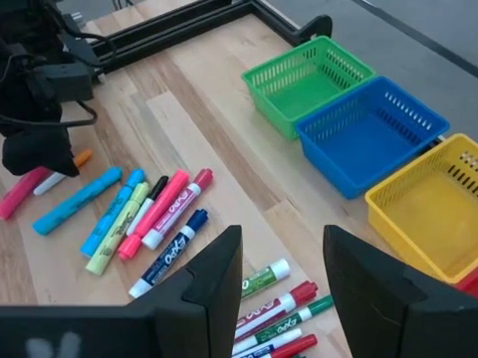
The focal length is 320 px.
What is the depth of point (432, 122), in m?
0.391
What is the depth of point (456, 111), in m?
1.596
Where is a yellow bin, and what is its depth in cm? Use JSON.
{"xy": [451, 207], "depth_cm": 38.0}
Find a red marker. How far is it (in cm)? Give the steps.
Location: (129, 245)
Opposite edges: (122, 257), (185, 173)
Apparent size = √((185 - 122)² + (257 - 173)²) = 105 px
Physical size ≈ 12.4 cm
Depth = focal length · physical size / apparent size = 320 · 12.4 / 105 = 37.8 cm
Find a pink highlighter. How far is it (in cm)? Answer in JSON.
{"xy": [4, 209], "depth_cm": 40.3}
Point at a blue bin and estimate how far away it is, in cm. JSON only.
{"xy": [373, 129], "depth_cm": 45.0}
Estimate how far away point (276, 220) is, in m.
0.389
